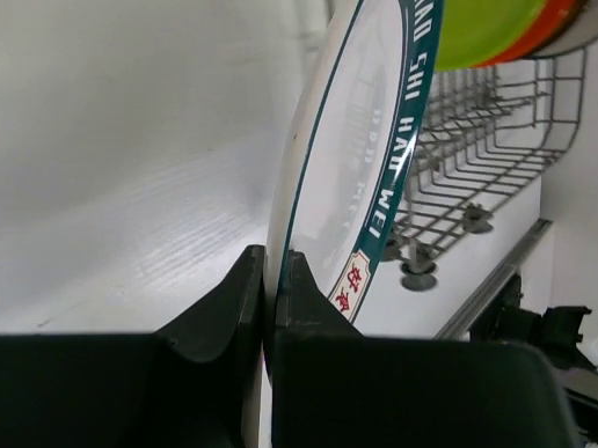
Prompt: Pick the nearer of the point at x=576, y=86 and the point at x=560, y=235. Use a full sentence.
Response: Of the point at x=576, y=86 and the point at x=560, y=235, the one in front from the camera's view is the point at x=576, y=86.

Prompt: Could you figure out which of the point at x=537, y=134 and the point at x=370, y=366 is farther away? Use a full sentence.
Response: Between the point at x=537, y=134 and the point at x=370, y=366, the more distant from the lens is the point at x=537, y=134.

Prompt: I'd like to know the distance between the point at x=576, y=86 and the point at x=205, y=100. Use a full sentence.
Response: In the real scene, the point at x=576, y=86 and the point at x=205, y=100 are separated by 753 millimetres, point to point.

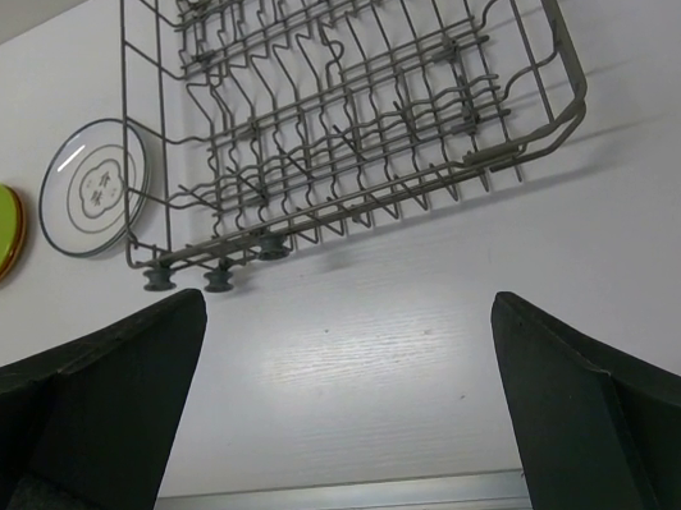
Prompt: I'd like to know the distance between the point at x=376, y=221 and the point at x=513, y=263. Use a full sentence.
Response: In the real scene, the point at x=376, y=221 and the point at x=513, y=263 are separated by 135 millimetres, point to point.

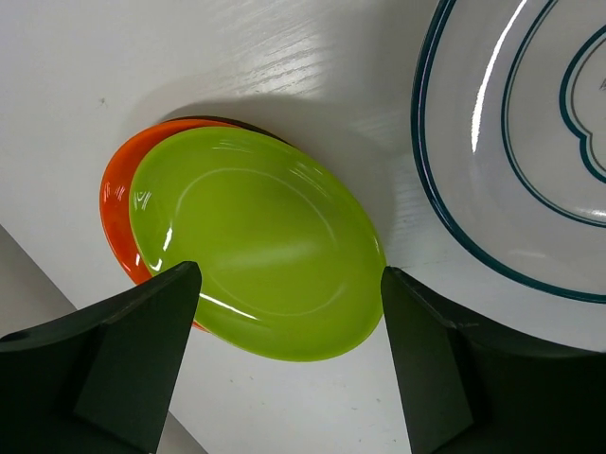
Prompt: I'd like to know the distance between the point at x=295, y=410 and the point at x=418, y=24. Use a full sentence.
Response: In the real scene, the point at x=295, y=410 and the point at x=418, y=24 are separated by 311 millimetres, point to point.

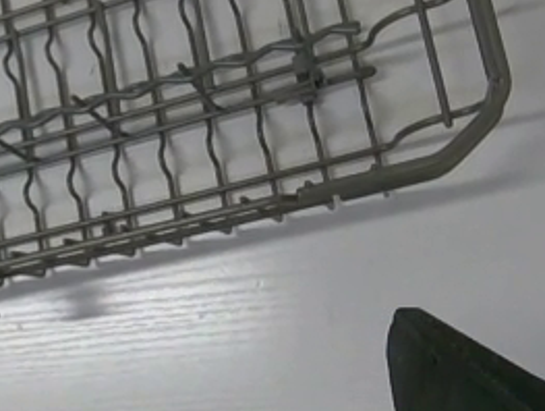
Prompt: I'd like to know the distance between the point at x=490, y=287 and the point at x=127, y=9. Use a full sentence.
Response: In the real scene, the point at x=490, y=287 and the point at x=127, y=9 are separated by 261 millimetres, point to point.

